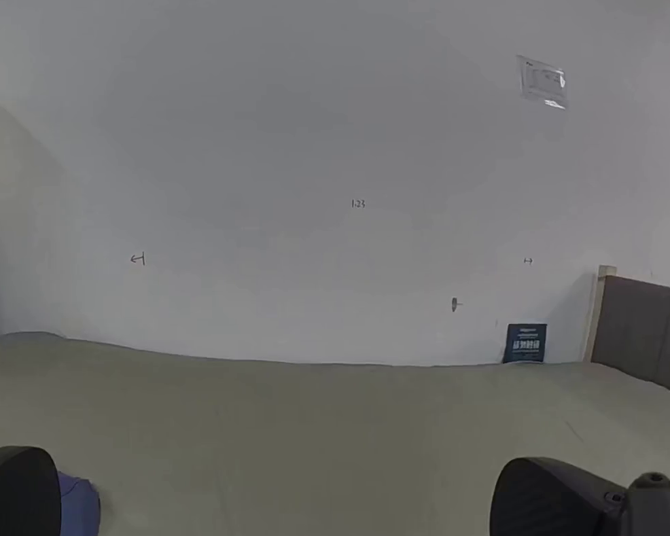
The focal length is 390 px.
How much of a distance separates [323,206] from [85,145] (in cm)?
75.2

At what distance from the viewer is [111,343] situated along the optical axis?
1.026m

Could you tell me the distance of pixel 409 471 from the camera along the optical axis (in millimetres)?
567

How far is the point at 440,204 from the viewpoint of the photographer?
3.774ft

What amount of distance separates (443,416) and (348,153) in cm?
74.6

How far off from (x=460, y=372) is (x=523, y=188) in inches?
24.99

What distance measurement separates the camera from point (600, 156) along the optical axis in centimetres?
122.9

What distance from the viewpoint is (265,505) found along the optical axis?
0.450m

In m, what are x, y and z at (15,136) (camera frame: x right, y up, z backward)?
(-1.021, 0.446, -0.913)

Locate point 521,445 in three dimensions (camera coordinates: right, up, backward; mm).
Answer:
(371, -336, -647)

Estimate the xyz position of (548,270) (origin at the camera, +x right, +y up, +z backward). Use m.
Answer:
(0.753, -0.004, -1.235)

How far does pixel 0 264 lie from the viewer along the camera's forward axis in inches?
37.37

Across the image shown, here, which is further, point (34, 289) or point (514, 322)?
point (514, 322)

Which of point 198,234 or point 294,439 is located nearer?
point 294,439

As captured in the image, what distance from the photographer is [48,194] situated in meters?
0.959

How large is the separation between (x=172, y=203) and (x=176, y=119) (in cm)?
25.1

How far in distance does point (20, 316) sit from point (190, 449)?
3.001 ft

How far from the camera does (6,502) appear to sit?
47 millimetres

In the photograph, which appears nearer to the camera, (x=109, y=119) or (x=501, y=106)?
(x=109, y=119)

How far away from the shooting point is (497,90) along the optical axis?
1.143 meters

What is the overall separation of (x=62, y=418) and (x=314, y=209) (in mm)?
826
